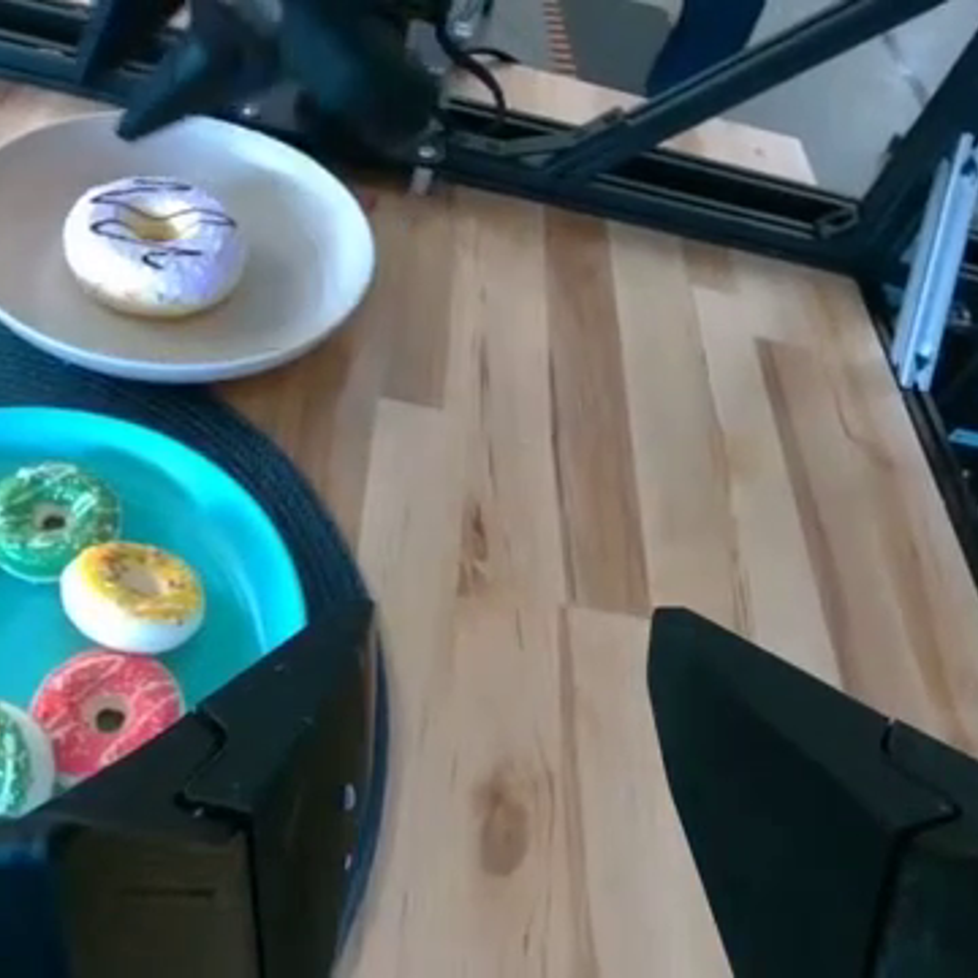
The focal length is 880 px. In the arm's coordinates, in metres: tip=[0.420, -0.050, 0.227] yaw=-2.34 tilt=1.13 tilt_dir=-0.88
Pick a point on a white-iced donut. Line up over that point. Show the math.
White-iced donut: at (156, 243)
Where the gripper would land: below the picture
Error right in the picture ≈ -0.120 m
Error up in the picture ≈ 0.314 m
Picture right, in the arm's axes = (cos(yaw), sin(yaw)) = (cos(-2.34), sin(-2.34)) = (-0.696, -0.718)
Picture up, in the arm's axes = (-sin(yaw), cos(yaw)) = (0.718, -0.696)
Move = error right · picture right + error up · picture up = -0.120 · (-0.696, -0.718) + 0.314 · (0.718, -0.696) = (0.309, -0.132) m
Goal = tip + move = (0.420, -0.050) + (0.309, -0.132) = (0.729, -0.182) m
Length of the move = √(0.309² + (-0.132)²) = 0.336 m
Lined up already (within 0.02 m)? 0.336 ≥ 0.02, so no
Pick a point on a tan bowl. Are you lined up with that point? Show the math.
Tan bowl: at (12, 259)
Where the gripper would land: below the picture
Error right in the picture ≈ -0.186 m
Error up in the picture ≈ 0.307 m
Picture right, in the arm's axes = (cos(yaw), sin(yaw)) = (cos(-2.34), sin(-2.34)) = (-0.696, -0.718)
Picture up, in the arm's axes = (-sin(yaw), cos(yaw)) = (0.718, -0.696)
Move = error right · picture right + error up · picture up = -0.186 · (-0.696, -0.718) + 0.307 · (0.718, -0.696) = (0.350, -0.080) m
Goal = tip + move = (0.420, -0.050) + (0.350, -0.080) = (0.770, -0.130) m
Length of the move = √(0.350² + (-0.080)²) = 0.359 m
Lined up (within 0.02 m)? 0.359 ≥ 0.02, so no
